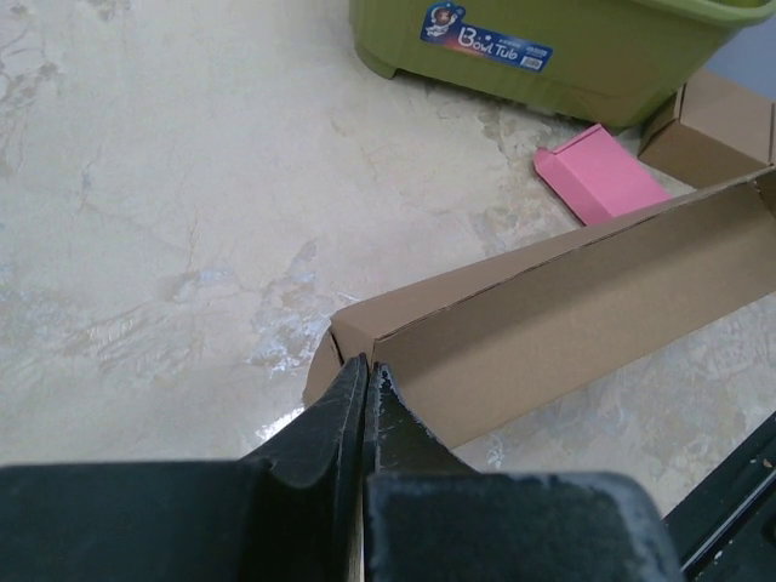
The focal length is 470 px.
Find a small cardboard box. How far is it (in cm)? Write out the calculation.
Location: (709, 136)
Opposite edges: (690, 184), (738, 85)
Size in pixels = √((738 - 690)² + (184 - 85)²) = 110 px
Actual size ≈ 11.7 cm
Depth = focal length × actual size / size in pixels = 470 × 11.7 / 110 = 50.0 cm
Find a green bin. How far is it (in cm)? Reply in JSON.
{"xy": [602, 61], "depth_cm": 42.3}
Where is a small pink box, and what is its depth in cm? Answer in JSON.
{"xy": [602, 182], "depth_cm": 45.9}
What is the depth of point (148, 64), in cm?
44.3
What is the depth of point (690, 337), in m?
0.44
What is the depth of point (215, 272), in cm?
37.5
